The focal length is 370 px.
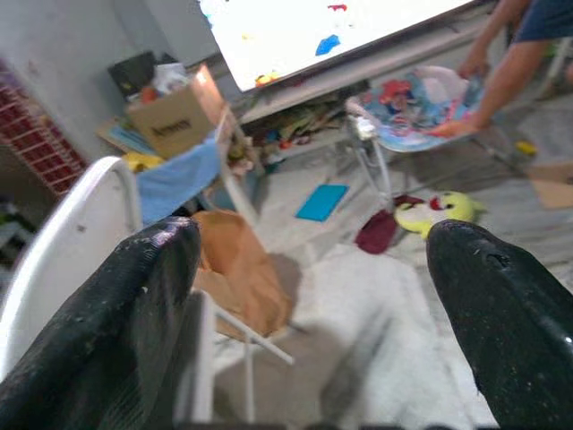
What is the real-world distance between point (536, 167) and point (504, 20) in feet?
1.49

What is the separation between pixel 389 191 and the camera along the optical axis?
117.5 cm

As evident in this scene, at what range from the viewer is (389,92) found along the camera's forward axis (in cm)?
144.9

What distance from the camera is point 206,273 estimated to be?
0.86 metres

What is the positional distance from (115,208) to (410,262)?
0.81m

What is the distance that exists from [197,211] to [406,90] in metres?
0.99

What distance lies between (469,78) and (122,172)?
3.537 feet

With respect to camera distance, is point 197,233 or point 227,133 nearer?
point 197,233

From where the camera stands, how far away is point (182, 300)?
3.49 inches

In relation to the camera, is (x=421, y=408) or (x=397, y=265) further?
(x=397, y=265)

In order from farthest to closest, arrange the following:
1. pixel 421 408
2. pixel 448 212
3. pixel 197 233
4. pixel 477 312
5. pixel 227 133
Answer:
pixel 227 133
pixel 448 212
pixel 421 408
pixel 197 233
pixel 477 312

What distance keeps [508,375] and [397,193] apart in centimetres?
128.0

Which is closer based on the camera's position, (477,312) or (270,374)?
(477,312)

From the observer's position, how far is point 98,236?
1.569 feet

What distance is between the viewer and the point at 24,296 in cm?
31.5

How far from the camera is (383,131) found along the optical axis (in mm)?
1163

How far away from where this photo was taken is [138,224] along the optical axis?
663mm

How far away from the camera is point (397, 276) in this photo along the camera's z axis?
1033 millimetres

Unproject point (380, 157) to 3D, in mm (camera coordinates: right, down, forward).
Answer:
(277, -173, 1124)

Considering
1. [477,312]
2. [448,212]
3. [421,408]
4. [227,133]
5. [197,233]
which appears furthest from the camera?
[227,133]

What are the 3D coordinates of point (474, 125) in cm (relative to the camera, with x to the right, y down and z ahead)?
(46.7, -22.0, 91.5)

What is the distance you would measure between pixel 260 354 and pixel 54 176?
3.230 ft

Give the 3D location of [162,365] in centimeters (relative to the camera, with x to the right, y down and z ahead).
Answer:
(-2.7, 3.3, 7.7)
